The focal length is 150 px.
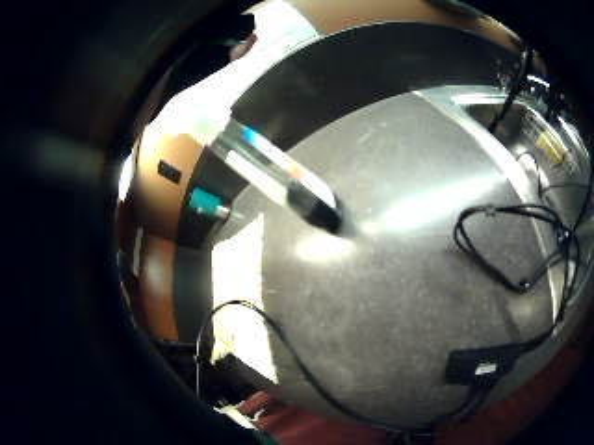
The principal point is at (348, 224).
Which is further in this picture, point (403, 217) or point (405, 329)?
point (403, 217)

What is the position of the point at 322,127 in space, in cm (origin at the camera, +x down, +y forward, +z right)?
(-25.0, 33.5, -6.7)

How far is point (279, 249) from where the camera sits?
10.32 inches

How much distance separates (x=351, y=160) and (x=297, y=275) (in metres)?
0.213

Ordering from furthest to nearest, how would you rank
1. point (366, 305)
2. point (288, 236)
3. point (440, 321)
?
point (288, 236), point (366, 305), point (440, 321)

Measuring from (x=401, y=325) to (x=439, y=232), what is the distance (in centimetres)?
11.6

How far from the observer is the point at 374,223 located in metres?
0.201

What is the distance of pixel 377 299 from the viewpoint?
16.4 cm

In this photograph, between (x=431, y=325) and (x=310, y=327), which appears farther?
(x=310, y=327)

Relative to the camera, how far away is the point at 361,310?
0.550 ft

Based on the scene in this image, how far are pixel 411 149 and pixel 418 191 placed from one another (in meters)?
0.083

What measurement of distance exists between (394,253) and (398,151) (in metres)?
0.164

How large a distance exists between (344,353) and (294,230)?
21.2 centimetres

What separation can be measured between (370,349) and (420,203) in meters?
0.197

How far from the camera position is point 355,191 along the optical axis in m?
0.228

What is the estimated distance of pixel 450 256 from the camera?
14.5cm

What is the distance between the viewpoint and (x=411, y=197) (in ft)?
0.620

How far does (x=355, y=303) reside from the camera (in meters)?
0.174

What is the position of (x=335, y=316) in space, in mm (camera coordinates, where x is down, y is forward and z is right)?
(122, 178, -18)

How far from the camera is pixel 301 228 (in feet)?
0.828

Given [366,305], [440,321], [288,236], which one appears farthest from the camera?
[288,236]

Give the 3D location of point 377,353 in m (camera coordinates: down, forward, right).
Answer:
(0.157, 0.138, 0.036)
